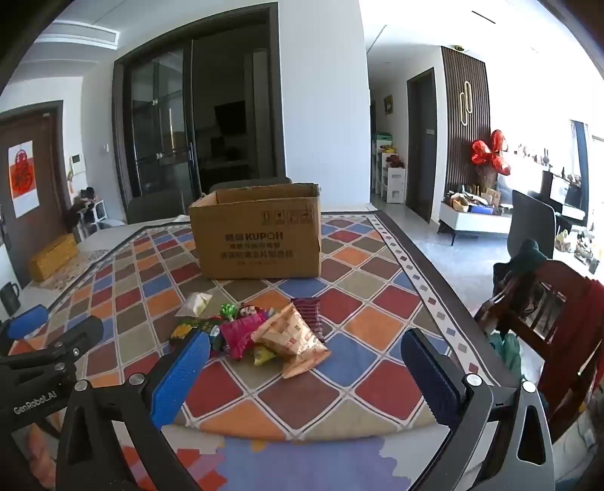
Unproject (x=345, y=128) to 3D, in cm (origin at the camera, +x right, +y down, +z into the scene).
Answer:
(27.2, -89.2, 138.4)

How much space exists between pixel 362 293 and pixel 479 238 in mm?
2823

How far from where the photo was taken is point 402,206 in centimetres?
345.0

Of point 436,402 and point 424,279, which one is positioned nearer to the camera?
point 436,402

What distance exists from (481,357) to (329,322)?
227mm

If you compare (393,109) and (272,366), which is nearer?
(272,366)

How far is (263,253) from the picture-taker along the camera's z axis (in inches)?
15.89

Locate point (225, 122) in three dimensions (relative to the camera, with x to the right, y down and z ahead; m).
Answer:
(-0.668, -1.156, 1.628)

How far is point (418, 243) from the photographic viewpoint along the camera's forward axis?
2.244 metres

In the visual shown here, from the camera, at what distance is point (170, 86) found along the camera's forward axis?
4.151ft

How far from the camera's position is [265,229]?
0.382 metres

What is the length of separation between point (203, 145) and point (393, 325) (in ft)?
6.689

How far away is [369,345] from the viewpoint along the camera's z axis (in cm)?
28.3

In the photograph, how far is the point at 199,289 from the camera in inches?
16.34

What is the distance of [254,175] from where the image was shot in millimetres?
1798

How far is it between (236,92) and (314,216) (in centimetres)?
182.2

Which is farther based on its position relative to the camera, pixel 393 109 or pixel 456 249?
pixel 393 109
